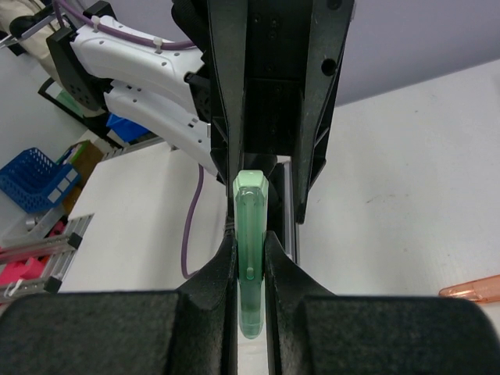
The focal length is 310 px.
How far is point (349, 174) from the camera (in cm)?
52.8
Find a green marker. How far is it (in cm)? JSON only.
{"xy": [251, 185], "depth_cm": 11.8}
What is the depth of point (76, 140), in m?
2.37
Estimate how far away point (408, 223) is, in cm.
43.0
